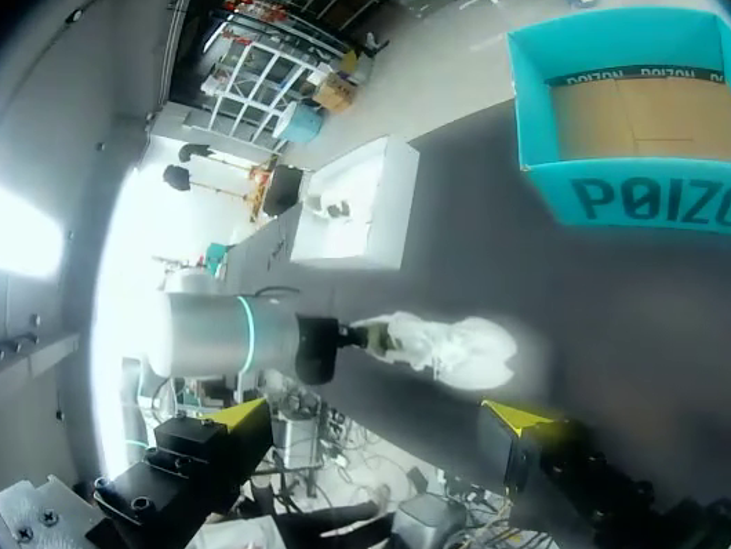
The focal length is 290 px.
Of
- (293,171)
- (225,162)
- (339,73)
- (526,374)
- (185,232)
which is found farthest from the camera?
(225,162)

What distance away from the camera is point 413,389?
1.681ft

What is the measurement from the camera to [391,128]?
217.3cm

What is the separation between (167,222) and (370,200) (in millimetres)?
4402

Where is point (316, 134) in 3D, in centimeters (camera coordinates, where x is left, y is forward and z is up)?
(64.7, 345.7, 183.0)

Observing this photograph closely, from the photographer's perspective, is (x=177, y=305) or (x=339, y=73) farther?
(x=339, y=73)

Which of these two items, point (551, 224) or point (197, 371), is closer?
point (197, 371)

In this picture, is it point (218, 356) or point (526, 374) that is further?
point (526, 374)

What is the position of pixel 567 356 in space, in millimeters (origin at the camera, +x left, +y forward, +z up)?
(-270, 310, -105)

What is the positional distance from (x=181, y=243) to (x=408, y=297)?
4449mm

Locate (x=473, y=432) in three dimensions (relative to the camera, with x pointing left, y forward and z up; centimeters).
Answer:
(-17.1, 39.1, -24.9)

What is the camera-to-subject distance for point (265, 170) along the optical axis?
4599mm

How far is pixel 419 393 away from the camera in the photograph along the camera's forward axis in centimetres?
49.9

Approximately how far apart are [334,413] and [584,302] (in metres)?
1.96

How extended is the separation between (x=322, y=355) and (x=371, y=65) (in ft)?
11.74

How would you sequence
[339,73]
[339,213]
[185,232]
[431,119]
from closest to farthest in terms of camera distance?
[339,213] < [431,119] < [339,73] < [185,232]

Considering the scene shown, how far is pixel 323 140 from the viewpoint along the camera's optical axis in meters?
3.28

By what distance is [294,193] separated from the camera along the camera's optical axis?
1.61 m

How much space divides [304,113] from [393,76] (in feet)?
4.57

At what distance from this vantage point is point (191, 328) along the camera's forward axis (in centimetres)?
26.6

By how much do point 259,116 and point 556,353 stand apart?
5186mm

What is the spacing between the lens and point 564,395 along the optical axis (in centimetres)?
29.6

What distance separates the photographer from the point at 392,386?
1.830ft
